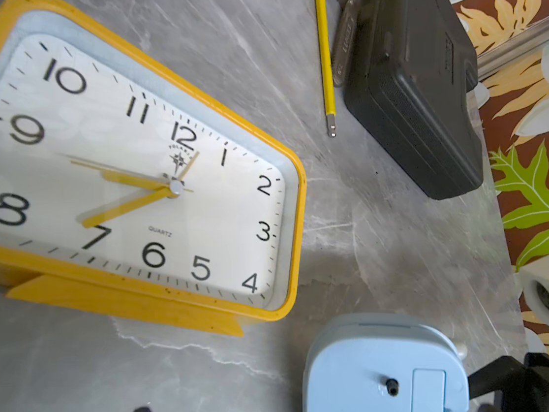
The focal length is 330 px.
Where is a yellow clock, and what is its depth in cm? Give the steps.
Position in the image: (94, 190)
Endpoints: (61, 306), (187, 83)
Size in the image = √((187 - 61)² + (306 - 83)²) = 256 px
Physical size ≈ 10.6 cm
Distance = focal length · physical size / size in the image = 330 · 10.6 / 256 = 13.7 cm
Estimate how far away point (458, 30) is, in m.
0.431
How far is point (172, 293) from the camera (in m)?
0.134
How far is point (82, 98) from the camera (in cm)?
13.7
